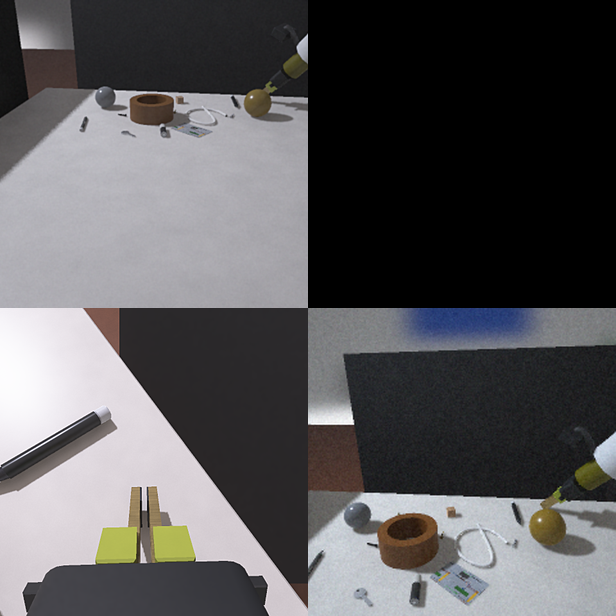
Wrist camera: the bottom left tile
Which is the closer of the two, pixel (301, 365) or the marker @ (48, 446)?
The marker @ (48, 446).
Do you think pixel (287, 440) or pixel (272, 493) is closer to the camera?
Pixel (287, 440).
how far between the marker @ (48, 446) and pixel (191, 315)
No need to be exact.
Around 559 mm.
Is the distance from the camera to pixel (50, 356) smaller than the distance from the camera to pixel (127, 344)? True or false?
True.
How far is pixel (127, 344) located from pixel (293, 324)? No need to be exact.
Around 652 mm.
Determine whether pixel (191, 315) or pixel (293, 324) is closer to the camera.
Pixel (293, 324).
